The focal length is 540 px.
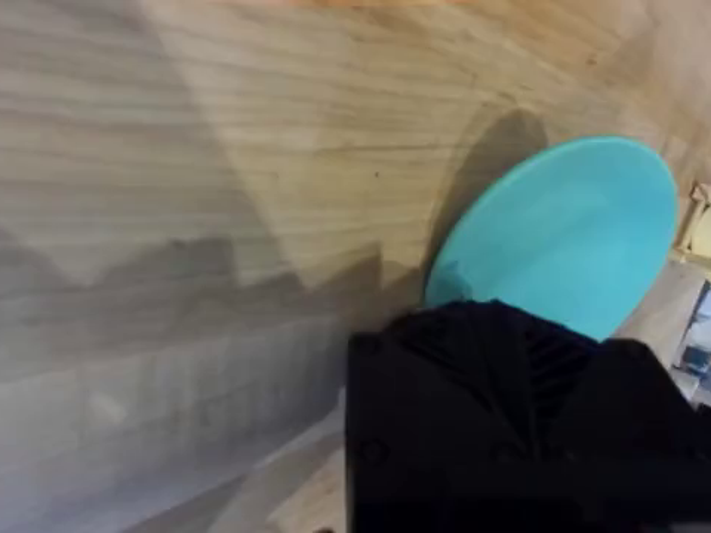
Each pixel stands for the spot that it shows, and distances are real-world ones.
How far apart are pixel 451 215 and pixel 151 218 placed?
0.386 feet

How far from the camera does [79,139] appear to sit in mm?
88

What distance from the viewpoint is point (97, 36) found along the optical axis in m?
0.085

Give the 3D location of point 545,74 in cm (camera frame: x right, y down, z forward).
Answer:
(7.5, -7.5, 21.7)

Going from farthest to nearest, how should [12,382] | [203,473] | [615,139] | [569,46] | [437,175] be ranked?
[569,46] > [615,139] > [437,175] > [203,473] > [12,382]

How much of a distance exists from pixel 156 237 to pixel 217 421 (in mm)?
54

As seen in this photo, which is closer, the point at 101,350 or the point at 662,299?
the point at 101,350

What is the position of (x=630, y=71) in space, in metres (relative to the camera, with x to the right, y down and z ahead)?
(0.145, -0.103, 0.294)

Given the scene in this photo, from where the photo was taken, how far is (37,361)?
9.4 centimetres

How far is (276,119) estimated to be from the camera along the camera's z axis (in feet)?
0.390

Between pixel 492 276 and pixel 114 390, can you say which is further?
pixel 492 276

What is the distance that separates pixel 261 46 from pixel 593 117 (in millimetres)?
216

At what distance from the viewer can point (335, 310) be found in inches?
6.26

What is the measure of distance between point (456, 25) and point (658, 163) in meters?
0.101

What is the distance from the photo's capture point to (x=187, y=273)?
113 mm

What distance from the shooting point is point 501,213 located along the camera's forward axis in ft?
0.661

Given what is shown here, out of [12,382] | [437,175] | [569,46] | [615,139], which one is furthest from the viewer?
[569,46]

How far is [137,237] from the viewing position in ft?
0.333

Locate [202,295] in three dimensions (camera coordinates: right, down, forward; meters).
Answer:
(-0.034, 0.006, 0.118)

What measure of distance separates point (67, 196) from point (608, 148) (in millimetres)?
180

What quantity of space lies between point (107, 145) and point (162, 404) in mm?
59

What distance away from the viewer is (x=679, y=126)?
0.426 m
